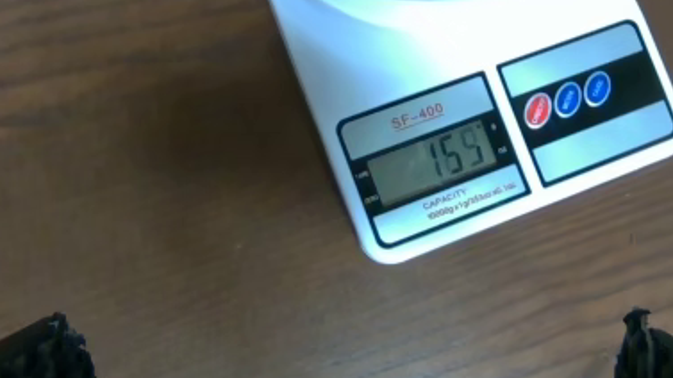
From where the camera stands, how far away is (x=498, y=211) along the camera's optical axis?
0.237 meters

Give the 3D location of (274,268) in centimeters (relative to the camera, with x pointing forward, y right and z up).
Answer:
(24.6, -2.6, -3.3)

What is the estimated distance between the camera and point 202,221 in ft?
0.818

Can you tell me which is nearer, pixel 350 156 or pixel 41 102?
pixel 350 156

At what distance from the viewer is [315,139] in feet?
0.840

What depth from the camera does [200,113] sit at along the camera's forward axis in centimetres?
25.7

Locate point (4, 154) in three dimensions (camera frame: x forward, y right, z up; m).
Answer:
(0.253, -0.143, 0.015)

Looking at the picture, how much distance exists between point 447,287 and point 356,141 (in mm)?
73

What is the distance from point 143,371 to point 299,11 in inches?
6.32

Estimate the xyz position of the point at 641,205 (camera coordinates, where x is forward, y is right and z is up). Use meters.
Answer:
(0.253, 0.136, -0.007)

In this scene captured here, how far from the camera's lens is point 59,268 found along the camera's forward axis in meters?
0.245

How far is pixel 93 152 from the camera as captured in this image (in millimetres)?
254

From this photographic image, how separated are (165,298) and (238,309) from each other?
0.030m

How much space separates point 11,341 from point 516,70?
8.34 inches

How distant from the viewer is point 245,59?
0.262 meters

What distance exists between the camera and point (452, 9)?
0.243 m

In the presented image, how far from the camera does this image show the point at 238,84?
260 mm

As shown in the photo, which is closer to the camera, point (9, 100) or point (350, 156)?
point (350, 156)

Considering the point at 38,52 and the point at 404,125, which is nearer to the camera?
the point at 404,125

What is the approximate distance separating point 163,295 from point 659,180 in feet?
0.728

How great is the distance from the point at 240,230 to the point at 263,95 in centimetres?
6.1
